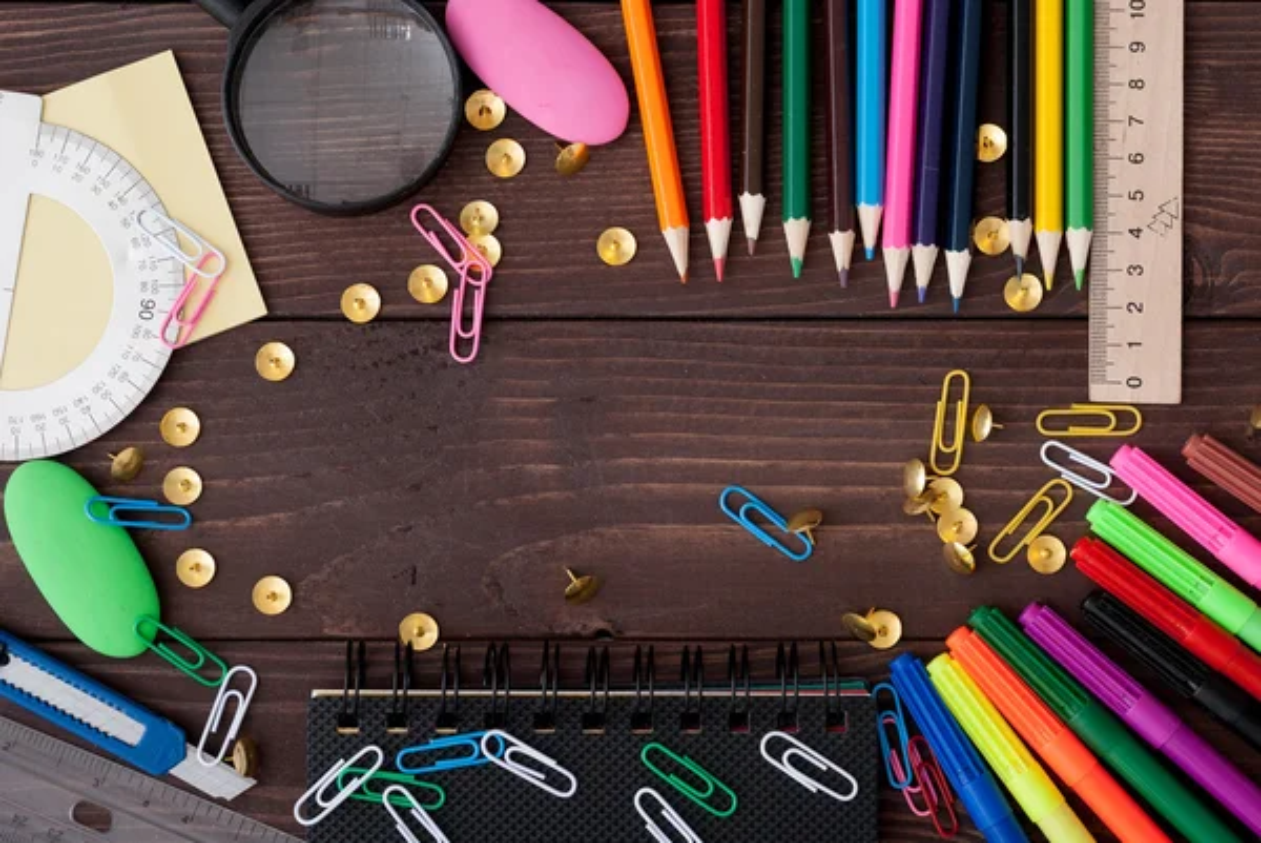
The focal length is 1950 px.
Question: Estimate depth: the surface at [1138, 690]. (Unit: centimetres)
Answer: It's roughly 49.7 cm from the lens.

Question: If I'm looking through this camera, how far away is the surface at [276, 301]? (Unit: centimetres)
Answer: 51.5 cm or so.

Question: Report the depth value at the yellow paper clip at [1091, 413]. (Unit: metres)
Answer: I'd say 0.511 m.

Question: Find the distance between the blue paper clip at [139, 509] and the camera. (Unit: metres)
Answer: 0.514 m or so.

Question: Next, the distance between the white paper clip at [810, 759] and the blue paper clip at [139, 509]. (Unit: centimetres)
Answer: It comes to 18.8 cm.

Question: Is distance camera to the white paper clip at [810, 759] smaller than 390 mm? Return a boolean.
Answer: false

